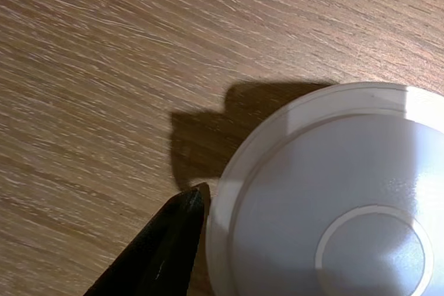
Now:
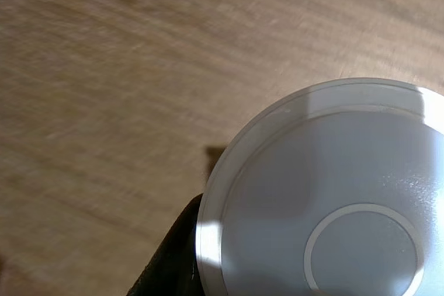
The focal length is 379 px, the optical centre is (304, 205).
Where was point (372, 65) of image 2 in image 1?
[399, 43]
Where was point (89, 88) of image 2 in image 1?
[37, 58]
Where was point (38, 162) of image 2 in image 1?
out of view
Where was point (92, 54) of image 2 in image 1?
[39, 14]
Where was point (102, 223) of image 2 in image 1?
[56, 228]
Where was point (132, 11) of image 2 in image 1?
out of view
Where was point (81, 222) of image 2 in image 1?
[30, 227]
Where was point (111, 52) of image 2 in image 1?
[65, 13]
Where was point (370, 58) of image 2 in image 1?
[397, 35]
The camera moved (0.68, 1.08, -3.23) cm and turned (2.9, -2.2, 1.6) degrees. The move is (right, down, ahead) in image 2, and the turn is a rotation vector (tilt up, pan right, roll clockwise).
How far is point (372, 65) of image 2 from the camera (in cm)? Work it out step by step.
Match in image 1: (399, 43)
Lens distortion: small
Corrected for the turn = (399, 43) rotated by (-2.9, 2.2, -1.6) degrees = (408, 61)
Disparity in x = 408 - 372 = 36 px
Pixels from centre = 408 - 304 = 104 px
Depth = (focal length × move right - pixels from centre × move ahead) / disparity = (379 × 0.68 - 104 × (-3.23)) / 36 = (257.72 - (-335.92)) / 36 = 593.64 / 36 = 16.5 cm
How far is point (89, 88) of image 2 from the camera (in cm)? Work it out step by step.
Match in image 1: (37, 58)
Lens distortion: small
Corrected for the turn = (37, 58) rotated by (-2.9, 2.2, -1.6) degrees = (59, 90)
Disparity in x = 59 - 89 = -30 px
Pixels from centre = 59 - 304 = -245 px
Depth = (focal length × move right - pixels from centre × move ahead) / disparity = (379 × 0.68 - (-245) × (-3.23)) / (-30) = (257.72 - 791.35) / (-30) = -533.63 / (-30) = 17.8 cm
